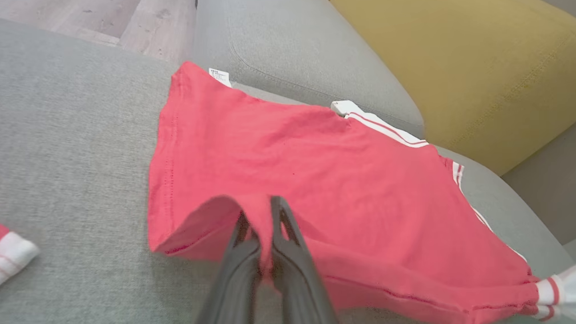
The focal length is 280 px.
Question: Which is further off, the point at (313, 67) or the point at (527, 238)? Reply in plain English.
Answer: The point at (313, 67) is the more distant one.

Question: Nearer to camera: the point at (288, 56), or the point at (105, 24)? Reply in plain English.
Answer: the point at (288, 56)

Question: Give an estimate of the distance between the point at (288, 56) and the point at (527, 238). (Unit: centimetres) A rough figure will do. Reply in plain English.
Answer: approx 51 cm

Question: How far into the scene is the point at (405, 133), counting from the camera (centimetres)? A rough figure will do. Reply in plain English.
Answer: Roughly 47 cm from the viewpoint.

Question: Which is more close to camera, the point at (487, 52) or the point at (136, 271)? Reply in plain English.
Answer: Pretty sure it's the point at (136, 271).

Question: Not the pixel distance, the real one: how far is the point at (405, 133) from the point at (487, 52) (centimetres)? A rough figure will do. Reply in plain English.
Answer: Roughly 45 cm.

